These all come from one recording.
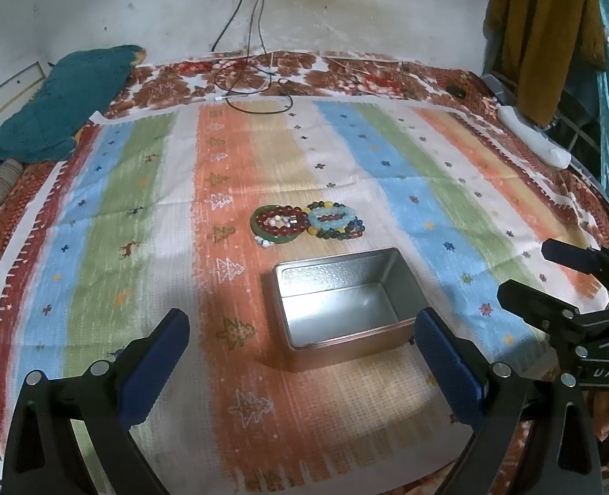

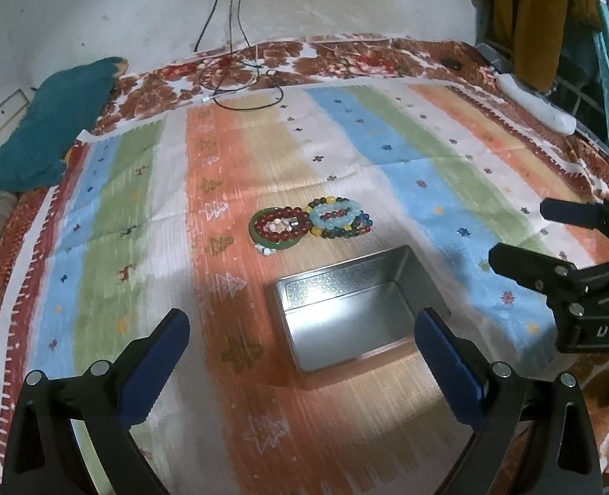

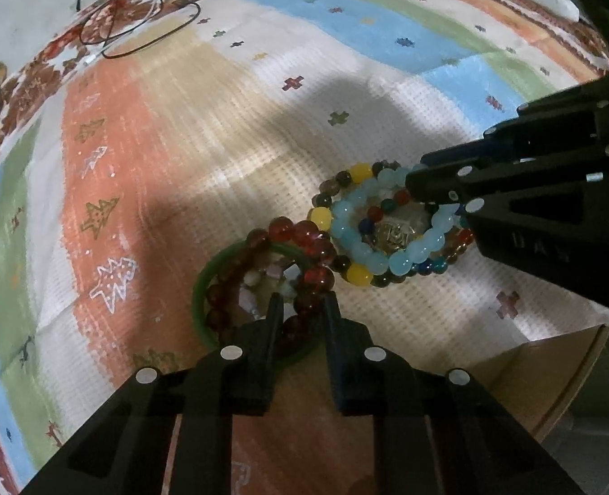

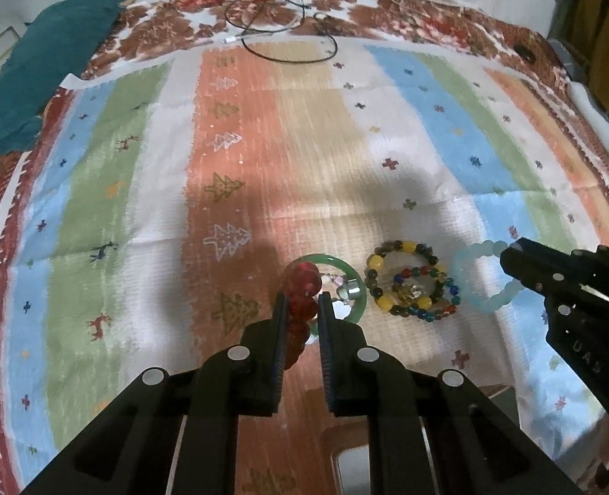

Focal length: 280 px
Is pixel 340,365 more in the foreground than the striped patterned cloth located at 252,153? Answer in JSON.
{"estimate": true}

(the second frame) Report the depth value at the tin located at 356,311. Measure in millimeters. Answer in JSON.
{"estimate_mm": 290}

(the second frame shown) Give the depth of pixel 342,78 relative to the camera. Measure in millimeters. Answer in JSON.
{"estimate_mm": 743}

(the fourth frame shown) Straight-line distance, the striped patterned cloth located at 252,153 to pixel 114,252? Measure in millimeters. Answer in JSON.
{"estimate_mm": 188}

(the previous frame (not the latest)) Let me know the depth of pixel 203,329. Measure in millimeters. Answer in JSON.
{"estimate_mm": 133}

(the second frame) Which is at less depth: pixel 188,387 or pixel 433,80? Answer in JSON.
{"estimate": "pixel 188,387"}

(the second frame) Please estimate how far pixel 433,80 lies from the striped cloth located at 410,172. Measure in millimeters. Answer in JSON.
{"estimate_mm": 646}

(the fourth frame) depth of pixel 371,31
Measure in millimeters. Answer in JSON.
{"estimate_mm": 492}

